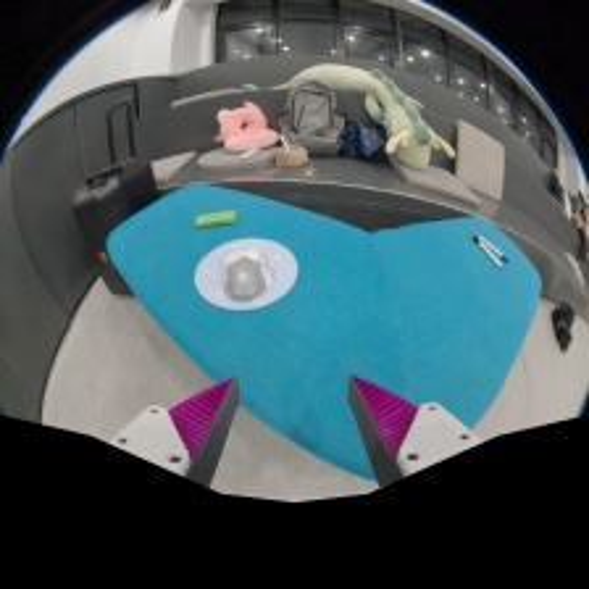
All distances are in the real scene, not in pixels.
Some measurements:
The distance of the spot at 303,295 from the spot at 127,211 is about 28 inches.
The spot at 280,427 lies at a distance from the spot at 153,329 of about 30 inches.
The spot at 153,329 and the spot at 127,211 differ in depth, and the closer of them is the spot at 127,211.
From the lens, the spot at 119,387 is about 24 inches away.
